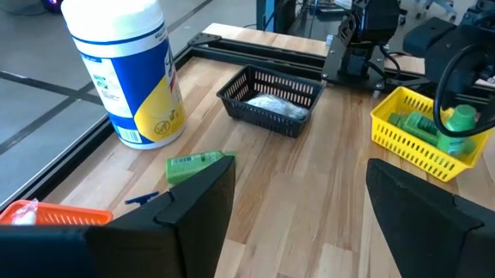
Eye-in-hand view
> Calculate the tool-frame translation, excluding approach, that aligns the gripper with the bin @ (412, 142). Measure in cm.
right by 18.7 centimetres; down by 10.4 centimetres
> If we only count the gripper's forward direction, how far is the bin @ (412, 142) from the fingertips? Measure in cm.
27.6 centimetres
